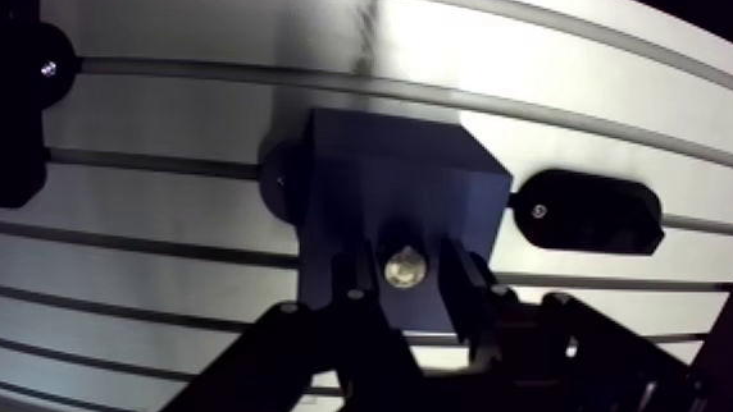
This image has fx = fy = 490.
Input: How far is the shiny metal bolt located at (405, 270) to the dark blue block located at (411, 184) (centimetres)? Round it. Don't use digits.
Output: Three centimetres.
